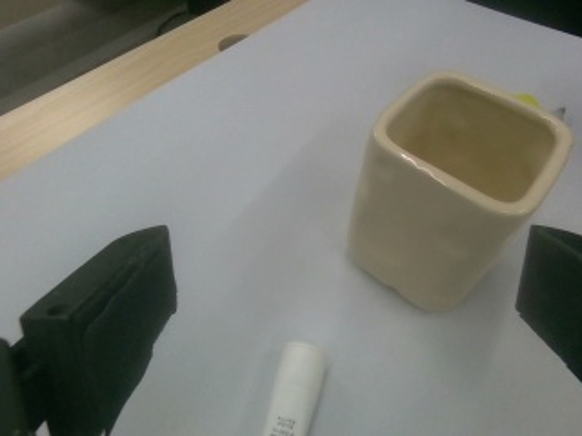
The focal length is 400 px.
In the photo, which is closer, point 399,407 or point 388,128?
point 388,128

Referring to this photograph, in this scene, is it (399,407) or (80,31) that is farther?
(80,31)

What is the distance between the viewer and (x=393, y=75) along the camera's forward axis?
0.40 m

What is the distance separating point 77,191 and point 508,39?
476mm

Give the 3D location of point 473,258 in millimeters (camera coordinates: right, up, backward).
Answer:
(86, -19, -181)

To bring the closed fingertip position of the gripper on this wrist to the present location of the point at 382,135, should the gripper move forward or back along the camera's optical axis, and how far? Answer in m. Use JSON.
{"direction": "forward", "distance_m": 0.066}

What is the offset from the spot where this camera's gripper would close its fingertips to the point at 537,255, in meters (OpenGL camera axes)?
(0.041, -0.001, 0.028)

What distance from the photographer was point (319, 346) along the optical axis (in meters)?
0.23

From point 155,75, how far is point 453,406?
0.40 metres

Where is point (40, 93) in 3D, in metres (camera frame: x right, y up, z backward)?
(-0.893, 0.446, -1.438)

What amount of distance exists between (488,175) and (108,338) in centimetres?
22.9

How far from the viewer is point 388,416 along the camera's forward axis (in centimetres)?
20.8

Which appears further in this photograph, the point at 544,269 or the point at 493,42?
the point at 493,42

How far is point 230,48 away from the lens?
41.6 centimetres

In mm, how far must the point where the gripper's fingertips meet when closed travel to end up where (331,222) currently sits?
172

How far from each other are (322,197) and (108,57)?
5.291ft

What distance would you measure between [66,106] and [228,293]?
273mm

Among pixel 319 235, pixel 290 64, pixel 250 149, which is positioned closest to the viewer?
pixel 319 235

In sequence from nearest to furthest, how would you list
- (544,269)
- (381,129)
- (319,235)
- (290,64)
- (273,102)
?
(544,269)
(381,129)
(319,235)
(273,102)
(290,64)

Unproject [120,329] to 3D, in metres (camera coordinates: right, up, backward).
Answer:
(-0.030, -0.020, -0.071)

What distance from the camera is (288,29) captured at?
442 mm

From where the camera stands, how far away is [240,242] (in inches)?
10.68

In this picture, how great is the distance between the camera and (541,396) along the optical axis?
0.21 metres

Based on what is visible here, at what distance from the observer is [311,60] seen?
0.41 meters

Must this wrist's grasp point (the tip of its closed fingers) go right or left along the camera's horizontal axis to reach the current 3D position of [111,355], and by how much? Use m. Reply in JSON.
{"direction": "left", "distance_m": 0.045}

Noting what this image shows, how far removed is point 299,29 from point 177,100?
6.86 inches

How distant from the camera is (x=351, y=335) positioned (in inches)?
9.22
